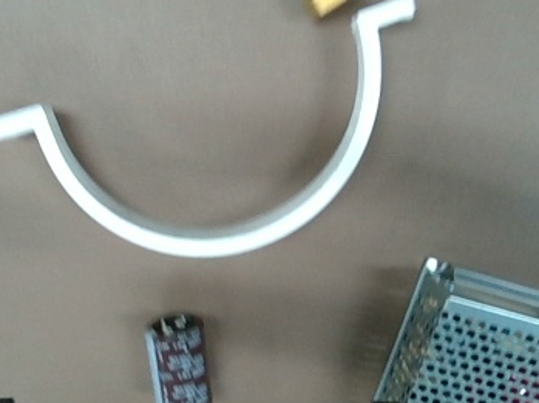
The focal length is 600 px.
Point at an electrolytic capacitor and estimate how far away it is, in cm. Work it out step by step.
Pixel: (175, 338)
Edge pixels: (151, 370), (206, 364)
Size in the image = sqrt((206 - 151)^2 + (370 - 364)^2) = 55 px
Actual size: about 2.8 cm
Distance = focal length * actual size / size in the image = 600 * 2.8 / 55 = 30.5 cm
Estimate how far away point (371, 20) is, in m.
0.261
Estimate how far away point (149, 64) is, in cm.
29.0
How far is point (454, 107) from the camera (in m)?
0.290
